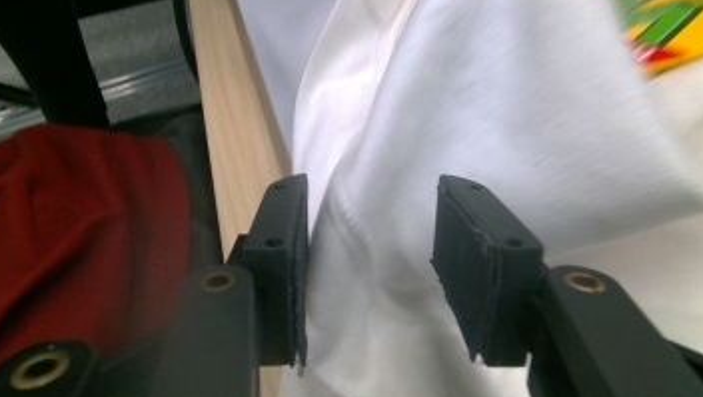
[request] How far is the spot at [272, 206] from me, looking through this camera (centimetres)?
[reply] Around 9.2 centimetres.
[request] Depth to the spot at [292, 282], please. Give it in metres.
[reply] 0.079 metres or so.
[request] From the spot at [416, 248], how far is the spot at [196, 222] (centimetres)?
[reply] It comes to 17.2 centimetres.
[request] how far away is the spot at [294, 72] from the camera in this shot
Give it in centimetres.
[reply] That's 24.7 centimetres.
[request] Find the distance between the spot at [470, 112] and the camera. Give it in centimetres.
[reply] Maybe 15.4 centimetres.
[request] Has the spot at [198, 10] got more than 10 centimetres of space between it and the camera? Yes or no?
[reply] Yes.
